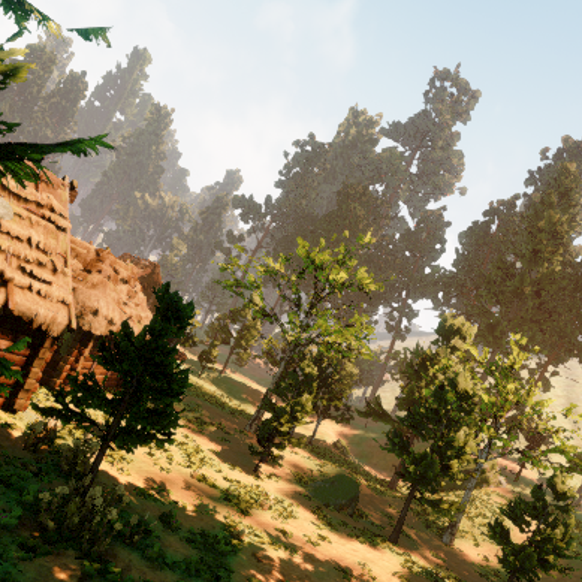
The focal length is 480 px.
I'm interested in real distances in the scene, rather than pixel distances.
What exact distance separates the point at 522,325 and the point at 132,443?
48.3 meters

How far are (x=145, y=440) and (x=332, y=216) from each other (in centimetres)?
5811

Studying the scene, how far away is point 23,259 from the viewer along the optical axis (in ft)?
52.5

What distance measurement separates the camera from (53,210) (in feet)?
59.6

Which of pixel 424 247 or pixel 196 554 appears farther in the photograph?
pixel 424 247

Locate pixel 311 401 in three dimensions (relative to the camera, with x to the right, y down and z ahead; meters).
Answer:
(1.20, 6.35, 26.38)

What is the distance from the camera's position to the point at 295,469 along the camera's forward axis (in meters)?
27.2

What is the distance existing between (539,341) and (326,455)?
88.8 feet

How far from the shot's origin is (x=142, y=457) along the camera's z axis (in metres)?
18.1

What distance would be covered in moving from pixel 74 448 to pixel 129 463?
2.54 metres

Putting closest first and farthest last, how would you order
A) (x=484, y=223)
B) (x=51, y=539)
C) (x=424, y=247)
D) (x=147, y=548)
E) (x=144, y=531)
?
(x=51, y=539) → (x=147, y=548) → (x=144, y=531) → (x=484, y=223) → (x=424, y=247)

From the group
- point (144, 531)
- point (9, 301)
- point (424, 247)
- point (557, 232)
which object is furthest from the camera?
point (424, 247)

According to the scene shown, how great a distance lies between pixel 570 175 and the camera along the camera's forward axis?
53470 mm

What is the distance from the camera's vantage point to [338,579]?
14445 mm

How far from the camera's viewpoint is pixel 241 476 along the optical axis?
21.3 metres

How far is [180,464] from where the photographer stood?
19.0 meters

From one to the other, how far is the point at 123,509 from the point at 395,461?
105 ft

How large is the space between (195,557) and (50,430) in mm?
7125

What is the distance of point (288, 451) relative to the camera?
97.5 ft

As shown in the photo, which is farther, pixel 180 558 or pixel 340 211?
pixel 340 211

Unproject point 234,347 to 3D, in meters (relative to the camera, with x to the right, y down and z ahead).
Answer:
(-5.63, 5.95, 47.79)

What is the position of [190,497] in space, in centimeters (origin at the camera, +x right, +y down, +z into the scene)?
(-353, 734, 1627)

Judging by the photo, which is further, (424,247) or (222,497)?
(424,247)
